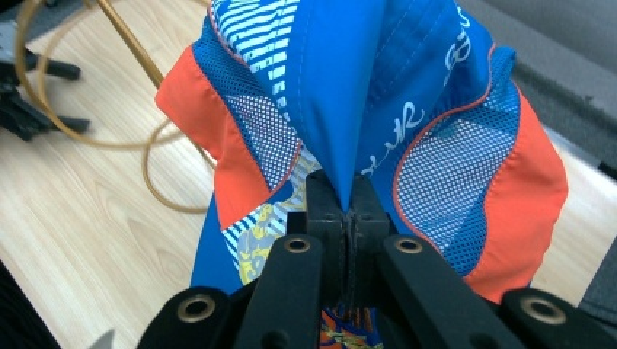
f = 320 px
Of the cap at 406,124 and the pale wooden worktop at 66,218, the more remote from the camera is the pale wooden worktop.
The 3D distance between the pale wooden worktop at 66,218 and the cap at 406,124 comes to 432 mm.
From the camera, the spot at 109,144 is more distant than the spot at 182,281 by 67 mm.
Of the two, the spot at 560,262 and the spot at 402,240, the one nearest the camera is the spot at 402,240.
